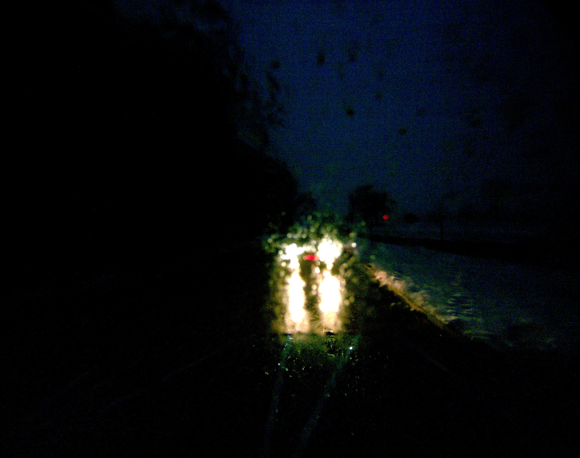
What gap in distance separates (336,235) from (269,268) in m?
21.6

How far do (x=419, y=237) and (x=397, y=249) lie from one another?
15.4 m

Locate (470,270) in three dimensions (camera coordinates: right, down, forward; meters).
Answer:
(5.08, 1.12, 5.78)

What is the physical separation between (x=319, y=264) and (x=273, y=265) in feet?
7.46

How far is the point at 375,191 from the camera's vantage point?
42676mm

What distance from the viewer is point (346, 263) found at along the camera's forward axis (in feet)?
29.6

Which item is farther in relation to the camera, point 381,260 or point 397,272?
point 381,260

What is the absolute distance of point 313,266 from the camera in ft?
25.5

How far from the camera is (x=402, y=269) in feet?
21.6

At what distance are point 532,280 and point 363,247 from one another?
808cm

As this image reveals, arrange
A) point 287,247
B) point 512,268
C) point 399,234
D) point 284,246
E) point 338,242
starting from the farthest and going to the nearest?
1. point 399,234
2. point 338,242
3. point 284,246
4. point 287,247
5. point 512,268

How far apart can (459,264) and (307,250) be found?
16.3ft

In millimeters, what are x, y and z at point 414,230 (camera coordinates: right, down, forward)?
(15880, -116, 26143)

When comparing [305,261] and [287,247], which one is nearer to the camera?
[305,261]

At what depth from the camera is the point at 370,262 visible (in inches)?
319

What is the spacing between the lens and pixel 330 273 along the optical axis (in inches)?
289

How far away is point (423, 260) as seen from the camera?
25.1ft

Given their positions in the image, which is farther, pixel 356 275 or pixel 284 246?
pixel 284 246

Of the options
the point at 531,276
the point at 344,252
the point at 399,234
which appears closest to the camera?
the point at 531,276

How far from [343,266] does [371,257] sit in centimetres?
173

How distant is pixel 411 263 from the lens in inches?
287

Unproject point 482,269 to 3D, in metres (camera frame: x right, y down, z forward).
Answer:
(5.50, 1.11, 5.85)

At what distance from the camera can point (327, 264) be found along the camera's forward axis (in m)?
7.87
